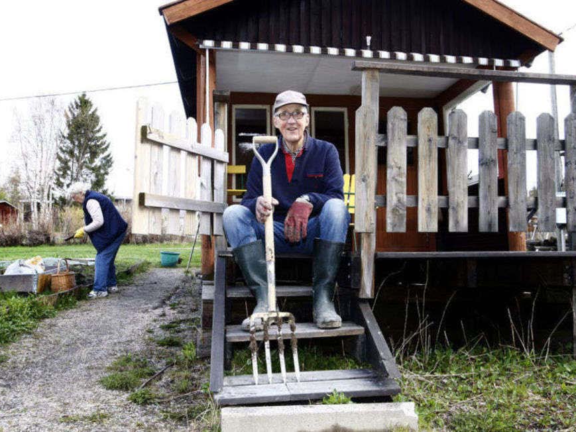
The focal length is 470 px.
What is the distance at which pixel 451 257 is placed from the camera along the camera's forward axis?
3347 millimetres

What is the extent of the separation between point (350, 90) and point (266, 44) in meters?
2.41

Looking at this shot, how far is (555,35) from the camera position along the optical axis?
6.36 meters

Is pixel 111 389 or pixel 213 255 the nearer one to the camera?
pixel 111 389

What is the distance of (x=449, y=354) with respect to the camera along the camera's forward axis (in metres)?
3.58

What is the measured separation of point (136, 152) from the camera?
9.53 feet

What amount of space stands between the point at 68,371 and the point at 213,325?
4.38 ft

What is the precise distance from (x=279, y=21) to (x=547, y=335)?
4.83 m

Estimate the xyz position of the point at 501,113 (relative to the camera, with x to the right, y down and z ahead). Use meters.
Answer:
(2.96, -1.42, 6.49)

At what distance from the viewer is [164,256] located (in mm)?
11764

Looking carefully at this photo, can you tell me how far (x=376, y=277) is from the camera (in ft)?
13.1

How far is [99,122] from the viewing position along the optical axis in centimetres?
4309

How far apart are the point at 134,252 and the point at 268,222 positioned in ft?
48.7

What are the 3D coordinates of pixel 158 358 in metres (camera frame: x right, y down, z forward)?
(-1.04, 1.14, 3.71)

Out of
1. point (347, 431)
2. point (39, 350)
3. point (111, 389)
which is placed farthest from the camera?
point (39, 350)

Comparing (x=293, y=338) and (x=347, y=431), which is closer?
(x=347, y=431)

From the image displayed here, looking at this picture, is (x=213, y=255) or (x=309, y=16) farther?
(x=309, y=16)

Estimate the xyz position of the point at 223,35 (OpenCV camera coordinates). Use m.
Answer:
(-0.83, -2.30, 5.93)

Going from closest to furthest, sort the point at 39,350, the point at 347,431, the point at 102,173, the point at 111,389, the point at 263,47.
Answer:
the point at 347,431 → the point at 111,389 → the point at 39,350 → the point at 263,47 → the point at 102,173

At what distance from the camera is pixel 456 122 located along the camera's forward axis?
132 inches

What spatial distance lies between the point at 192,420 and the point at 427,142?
2.38 metres

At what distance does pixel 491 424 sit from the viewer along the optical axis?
2457 mm

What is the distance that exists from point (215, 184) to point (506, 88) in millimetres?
4867
